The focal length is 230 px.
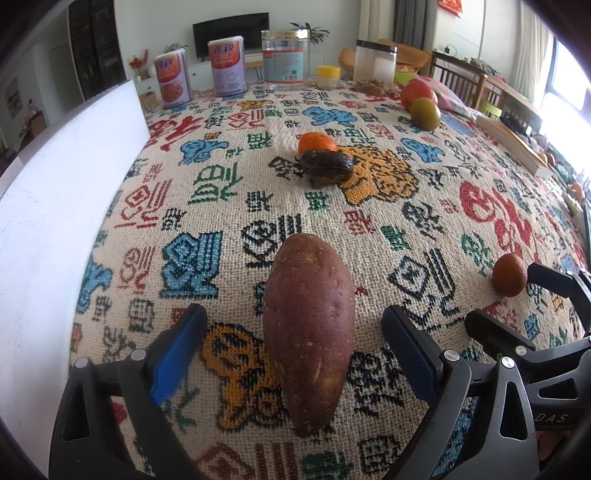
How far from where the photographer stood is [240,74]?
323 millimetres

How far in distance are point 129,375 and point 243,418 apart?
5.7 cm

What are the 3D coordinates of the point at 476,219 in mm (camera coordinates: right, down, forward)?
(168, -23, 157)

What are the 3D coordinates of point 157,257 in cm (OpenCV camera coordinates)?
(-9.2, 0.9, 13.6)

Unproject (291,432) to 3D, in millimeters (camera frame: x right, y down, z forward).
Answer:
(-1, 86, 78)

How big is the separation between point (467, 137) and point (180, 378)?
0.466 m

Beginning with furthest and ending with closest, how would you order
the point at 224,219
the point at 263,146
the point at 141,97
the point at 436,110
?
the point at 141,97 → the point at 436,110 → the point at 263,146 → the point at 224,219

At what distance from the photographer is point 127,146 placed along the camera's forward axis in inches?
7.90

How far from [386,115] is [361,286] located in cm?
29.7

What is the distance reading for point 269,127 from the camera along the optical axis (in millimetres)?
241

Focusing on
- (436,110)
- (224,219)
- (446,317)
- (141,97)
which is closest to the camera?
(446,317)

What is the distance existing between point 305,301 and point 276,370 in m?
0.031

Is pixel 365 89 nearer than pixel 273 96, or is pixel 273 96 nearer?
pixel 273 96

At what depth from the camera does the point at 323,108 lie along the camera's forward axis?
289 millimetres

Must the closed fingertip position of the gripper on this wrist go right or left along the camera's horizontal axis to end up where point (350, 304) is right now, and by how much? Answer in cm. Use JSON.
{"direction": "right", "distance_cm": 2.4}

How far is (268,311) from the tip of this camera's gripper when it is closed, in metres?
0.045

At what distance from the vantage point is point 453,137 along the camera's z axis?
263 millimetres

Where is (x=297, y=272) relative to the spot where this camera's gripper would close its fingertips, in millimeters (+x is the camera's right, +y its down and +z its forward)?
(2, -24, -42)

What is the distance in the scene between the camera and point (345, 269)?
0.319 ft

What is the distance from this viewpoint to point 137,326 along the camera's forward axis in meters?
0.107

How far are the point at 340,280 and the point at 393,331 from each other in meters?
0.038

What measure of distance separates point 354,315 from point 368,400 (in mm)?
46

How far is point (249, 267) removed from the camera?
0.132 metres

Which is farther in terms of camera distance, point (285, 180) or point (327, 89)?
point (327, 89)

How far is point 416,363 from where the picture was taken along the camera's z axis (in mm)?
70

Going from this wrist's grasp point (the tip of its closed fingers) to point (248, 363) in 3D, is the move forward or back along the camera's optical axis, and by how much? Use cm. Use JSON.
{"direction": "back", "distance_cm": 3.2}

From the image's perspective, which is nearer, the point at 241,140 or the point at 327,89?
the point at 241,140
